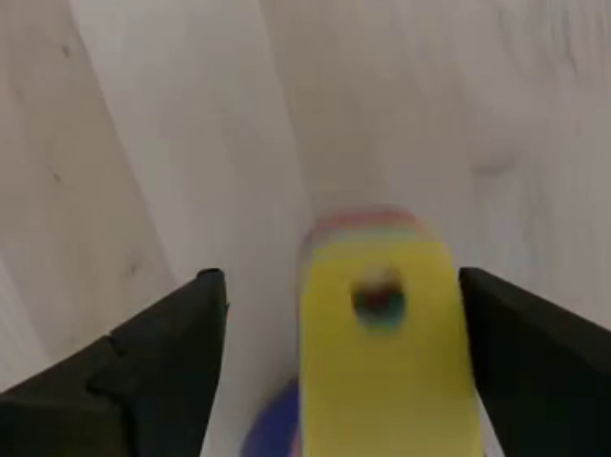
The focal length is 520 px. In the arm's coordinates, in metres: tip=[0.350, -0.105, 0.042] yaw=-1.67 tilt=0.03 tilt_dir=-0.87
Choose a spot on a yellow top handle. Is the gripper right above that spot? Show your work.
Yellow top handle: at (383, 375)
Where the gripper would land: (339, 289)
Offset right in the picture ≈ 0.005 m
Offset up in the picture ≈ -0.002 m
Picture right, in the arm's axes = (cos(yaw), sin(yaw)) = (cos(-1.67), sin(-1.67)) = (-0.099, -0.995)
Picture up, in the arm's axes = (-sin(yaw), cos(yaw)) = (0.995, -0.099)
Move = offset right × picture right + offset up × picture up = 0.005 × (-0.099, -0.995) + (-0.002) × (0.995, -0.099) = (-0.002, -0.005) m
New position = tip + move = (0.350, -0.105) + (-0.002, -0.005) = (0.348, -0.110) m
Distance to move = √((-0.002)² + (-0.005)²) = 0.005 m
Lined up (within 0.02 m)? 0.005 < 0.02, so yes
